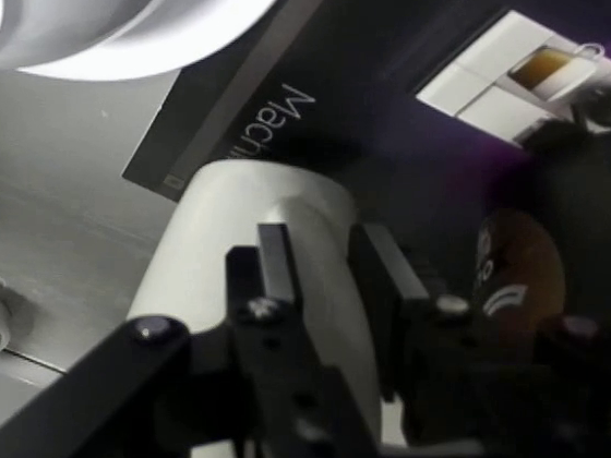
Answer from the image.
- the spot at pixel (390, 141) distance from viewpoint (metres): 0.212
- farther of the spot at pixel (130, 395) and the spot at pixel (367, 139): spot at pixel (367, 139)
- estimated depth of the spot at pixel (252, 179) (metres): 0.201
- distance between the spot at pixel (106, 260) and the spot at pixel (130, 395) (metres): 0.229
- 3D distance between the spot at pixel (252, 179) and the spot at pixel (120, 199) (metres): 0.091
